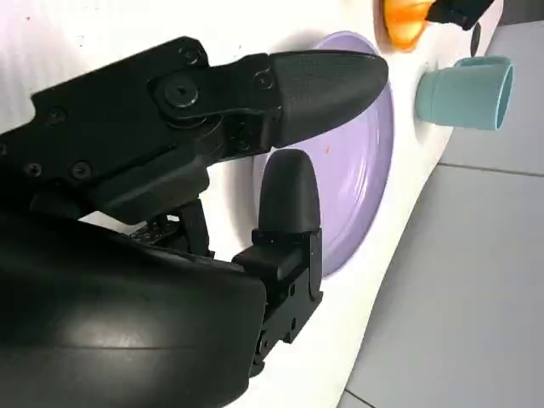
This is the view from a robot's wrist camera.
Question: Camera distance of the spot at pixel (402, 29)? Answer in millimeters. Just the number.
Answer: 340

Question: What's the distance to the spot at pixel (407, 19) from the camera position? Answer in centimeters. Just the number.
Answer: 33.1

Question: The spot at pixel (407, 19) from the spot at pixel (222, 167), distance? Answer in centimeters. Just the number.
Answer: 25.7

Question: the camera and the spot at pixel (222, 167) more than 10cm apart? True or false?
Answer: true

